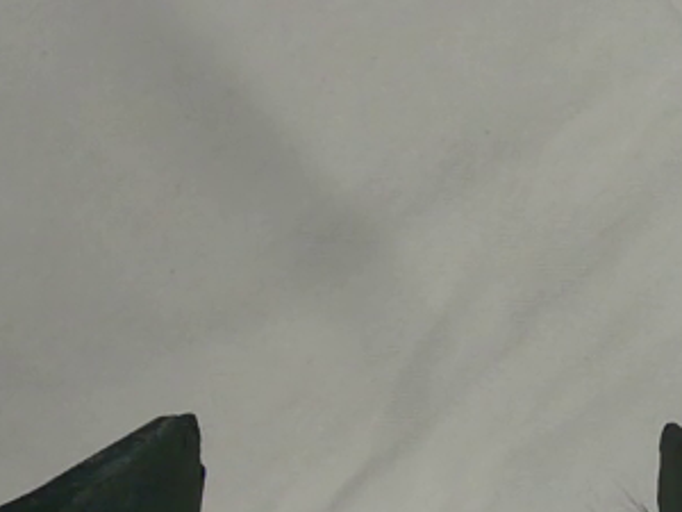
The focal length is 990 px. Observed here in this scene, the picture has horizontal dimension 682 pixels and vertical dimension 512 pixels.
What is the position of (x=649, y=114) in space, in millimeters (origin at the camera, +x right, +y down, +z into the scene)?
(91, -41, 283)

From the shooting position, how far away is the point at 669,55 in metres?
0.282

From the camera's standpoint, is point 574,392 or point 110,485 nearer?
point 110,485

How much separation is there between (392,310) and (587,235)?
6.2cm

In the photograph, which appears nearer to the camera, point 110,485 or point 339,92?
point 110,485

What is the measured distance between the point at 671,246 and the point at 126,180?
158mm

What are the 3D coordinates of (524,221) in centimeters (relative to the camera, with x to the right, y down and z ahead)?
(5.4, -1.0, 28.3)

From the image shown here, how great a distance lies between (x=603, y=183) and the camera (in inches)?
11.17

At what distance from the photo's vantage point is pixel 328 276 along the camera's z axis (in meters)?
0.280

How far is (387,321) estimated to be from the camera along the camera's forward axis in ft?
0.926

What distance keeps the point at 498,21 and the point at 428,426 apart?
0.117 metres

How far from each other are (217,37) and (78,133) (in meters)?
0.045

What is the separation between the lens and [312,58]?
0.275m

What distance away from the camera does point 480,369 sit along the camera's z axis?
285 millimetres

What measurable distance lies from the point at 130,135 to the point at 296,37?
0.052 metres

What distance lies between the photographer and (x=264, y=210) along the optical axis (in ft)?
0.910

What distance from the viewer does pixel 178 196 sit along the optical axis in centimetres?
27.5

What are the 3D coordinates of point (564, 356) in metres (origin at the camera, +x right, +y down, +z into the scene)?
(0.067, 0.030, 0.287)

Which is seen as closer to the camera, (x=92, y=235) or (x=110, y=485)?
(x=110, y=485)

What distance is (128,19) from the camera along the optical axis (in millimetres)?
271
